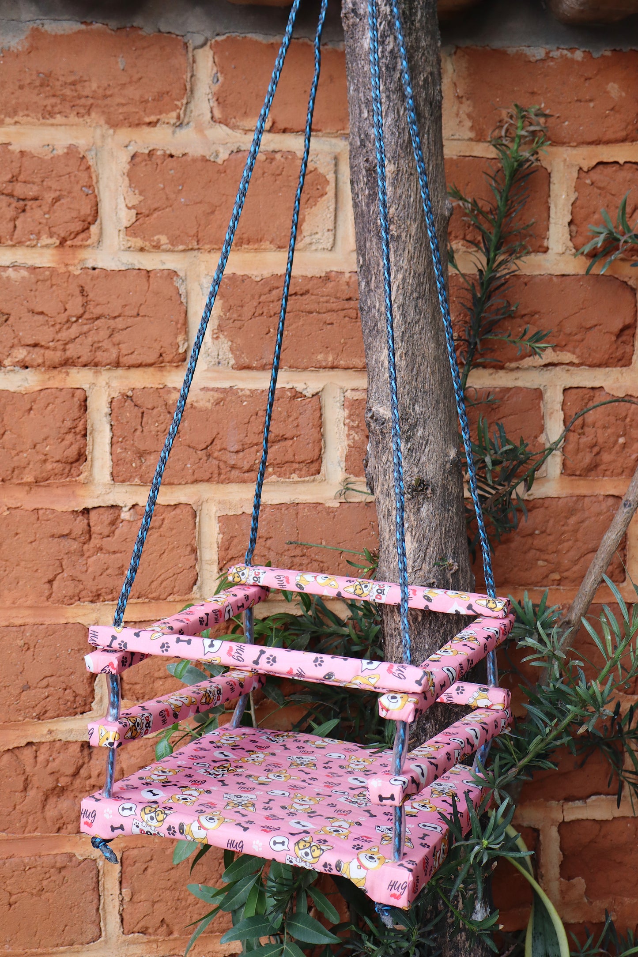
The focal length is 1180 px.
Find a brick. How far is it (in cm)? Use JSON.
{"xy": [214, 435], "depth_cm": 129.8}
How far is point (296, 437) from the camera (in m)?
1.303
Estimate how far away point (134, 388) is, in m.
1.288
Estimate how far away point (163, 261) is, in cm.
127.8
